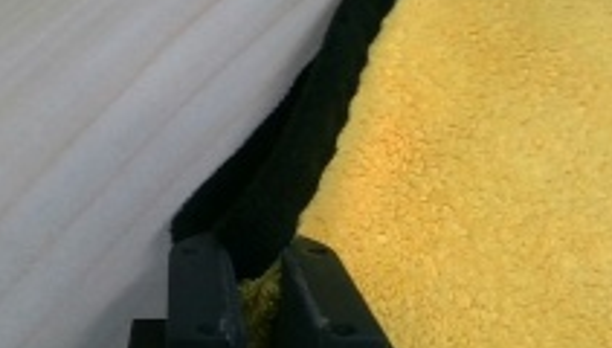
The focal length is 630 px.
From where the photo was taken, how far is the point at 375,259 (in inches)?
3.96

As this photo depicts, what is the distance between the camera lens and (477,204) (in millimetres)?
109

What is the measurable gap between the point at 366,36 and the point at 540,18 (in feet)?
0.146

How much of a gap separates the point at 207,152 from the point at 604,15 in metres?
0.096

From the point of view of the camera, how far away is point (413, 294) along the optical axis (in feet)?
0.324

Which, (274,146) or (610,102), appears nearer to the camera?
(274,146)

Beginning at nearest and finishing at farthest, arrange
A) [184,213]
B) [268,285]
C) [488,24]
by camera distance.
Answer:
[268,285], [184,213], [488,24]

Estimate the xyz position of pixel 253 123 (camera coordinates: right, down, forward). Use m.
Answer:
(-0.012, -0.011, 0.138)

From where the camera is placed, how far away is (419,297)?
0.099 m

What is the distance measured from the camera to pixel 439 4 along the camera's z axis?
141 millimetres

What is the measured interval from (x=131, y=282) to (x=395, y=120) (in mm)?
57

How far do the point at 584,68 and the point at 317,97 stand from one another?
0.065 m

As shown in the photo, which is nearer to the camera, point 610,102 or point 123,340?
point 123,340

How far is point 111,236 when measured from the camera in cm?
11.9

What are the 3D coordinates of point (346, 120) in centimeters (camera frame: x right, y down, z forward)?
(0.7, -0.9, 11.7)

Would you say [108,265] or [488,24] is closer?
[108,265]

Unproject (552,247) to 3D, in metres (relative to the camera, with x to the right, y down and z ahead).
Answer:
(0.038, 0.012, 0.107)

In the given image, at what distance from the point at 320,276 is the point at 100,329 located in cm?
4.8

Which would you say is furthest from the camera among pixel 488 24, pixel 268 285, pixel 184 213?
pixel 488 24

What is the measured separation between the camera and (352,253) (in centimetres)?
10.0

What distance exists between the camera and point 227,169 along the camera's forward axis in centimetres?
11.9

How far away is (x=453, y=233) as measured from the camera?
4.13 inches

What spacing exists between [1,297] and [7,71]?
5.3 cm
